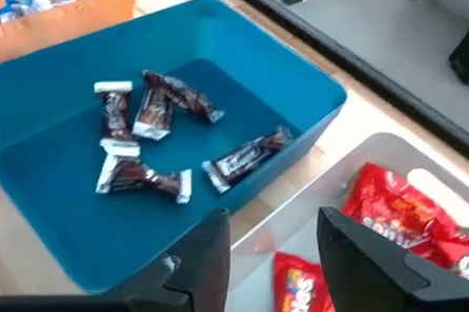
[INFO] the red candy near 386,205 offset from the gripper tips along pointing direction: 0.145 meters.
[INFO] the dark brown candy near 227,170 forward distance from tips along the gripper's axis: 0.179 meters.
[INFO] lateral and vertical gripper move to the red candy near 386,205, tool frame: Right: 0.096 meters, down: 0.066 meters.
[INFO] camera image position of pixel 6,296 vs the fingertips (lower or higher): Lower.
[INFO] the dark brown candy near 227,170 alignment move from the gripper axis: Left: 0.030 meters, down: 0.050 meters.
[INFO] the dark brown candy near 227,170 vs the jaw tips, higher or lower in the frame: Higher.
